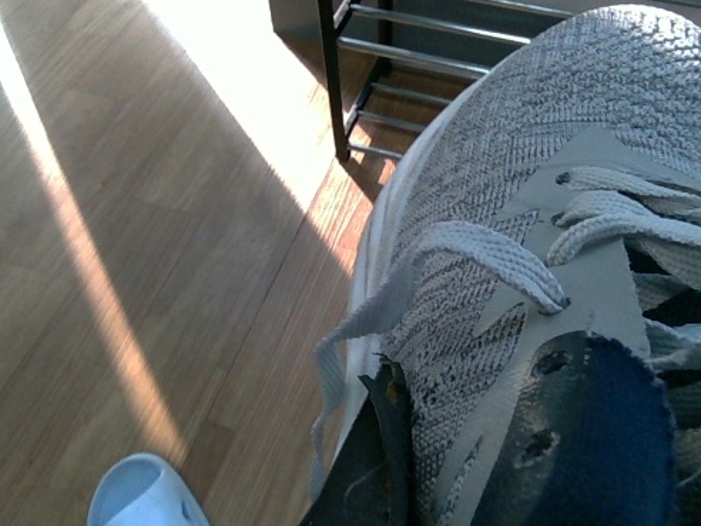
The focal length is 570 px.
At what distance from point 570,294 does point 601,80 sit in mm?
66

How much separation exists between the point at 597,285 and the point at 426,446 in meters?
0.032

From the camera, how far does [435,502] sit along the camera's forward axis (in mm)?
71

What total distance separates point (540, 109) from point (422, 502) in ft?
0.279

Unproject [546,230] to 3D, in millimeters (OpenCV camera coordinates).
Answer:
(31, -5, 90)

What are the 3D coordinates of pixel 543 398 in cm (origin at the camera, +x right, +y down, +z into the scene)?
(2.2, 1.5, 6.3)

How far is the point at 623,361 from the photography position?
6.3cm

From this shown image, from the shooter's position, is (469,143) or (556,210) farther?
(469,143)

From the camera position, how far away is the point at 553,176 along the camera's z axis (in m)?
0.101

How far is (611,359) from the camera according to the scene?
0.208ft

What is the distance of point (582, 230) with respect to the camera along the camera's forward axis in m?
0.084

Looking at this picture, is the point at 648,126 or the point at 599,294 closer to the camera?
the point at 599,294

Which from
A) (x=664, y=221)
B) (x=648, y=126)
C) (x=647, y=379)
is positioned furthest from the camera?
(x=648, y=126)

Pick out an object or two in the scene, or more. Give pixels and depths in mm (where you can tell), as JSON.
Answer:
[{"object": "grey sneaker", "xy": [570, 180], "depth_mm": 98}, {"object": "shoe rack", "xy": [499, 27]}]

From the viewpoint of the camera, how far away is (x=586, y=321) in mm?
73

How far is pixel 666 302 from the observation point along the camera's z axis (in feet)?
0.284

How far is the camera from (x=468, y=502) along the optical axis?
0.215ft

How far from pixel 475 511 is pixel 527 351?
0.069 ft
